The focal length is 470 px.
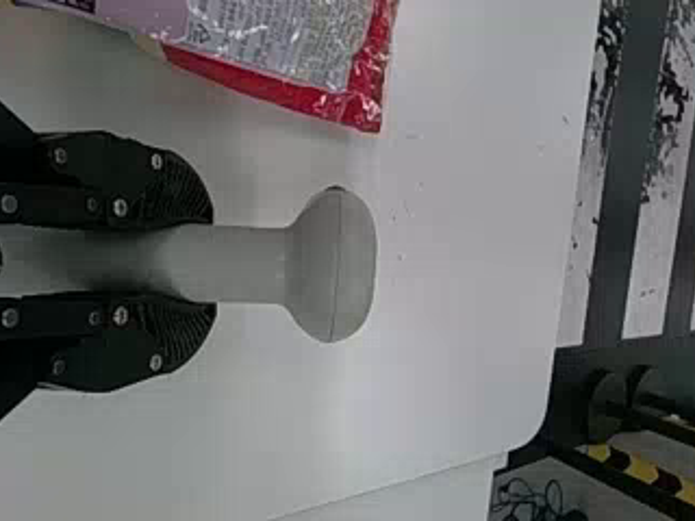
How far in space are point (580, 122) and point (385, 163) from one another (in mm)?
241

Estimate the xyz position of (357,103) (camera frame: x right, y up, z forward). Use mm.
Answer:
(6, 97, 289)

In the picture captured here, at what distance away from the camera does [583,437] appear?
1988mm

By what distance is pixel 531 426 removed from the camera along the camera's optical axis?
46.7cm

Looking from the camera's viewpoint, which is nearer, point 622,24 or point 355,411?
point 355,411

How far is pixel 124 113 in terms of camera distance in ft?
0.789

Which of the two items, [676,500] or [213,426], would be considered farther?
[676,500]

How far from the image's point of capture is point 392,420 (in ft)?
1.198

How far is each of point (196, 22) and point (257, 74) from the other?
0.136 feet

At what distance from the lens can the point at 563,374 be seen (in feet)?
6.032

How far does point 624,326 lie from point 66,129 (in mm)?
2317

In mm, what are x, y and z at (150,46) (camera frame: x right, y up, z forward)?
(-92, 101, 223)

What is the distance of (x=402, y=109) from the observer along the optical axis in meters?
0.334

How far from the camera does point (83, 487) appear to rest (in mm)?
252

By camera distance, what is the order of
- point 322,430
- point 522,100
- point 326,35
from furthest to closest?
point 522,100, point 322,430, point 326,35

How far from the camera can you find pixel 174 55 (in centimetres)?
22.7

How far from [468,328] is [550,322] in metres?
0.118

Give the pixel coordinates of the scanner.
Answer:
(333, 268)
